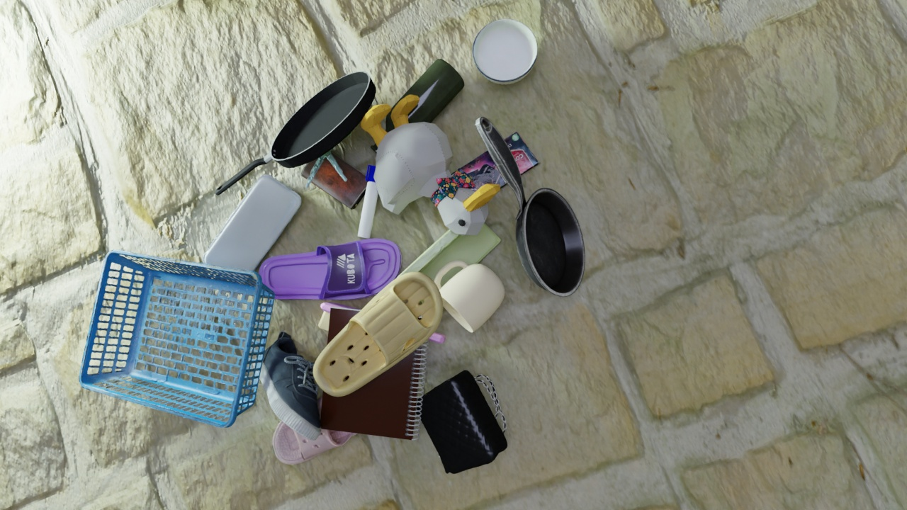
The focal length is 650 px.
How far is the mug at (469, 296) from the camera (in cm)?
113.9
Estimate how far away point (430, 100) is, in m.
1.164
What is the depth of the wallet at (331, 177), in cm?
122.8
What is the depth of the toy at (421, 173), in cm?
111.0
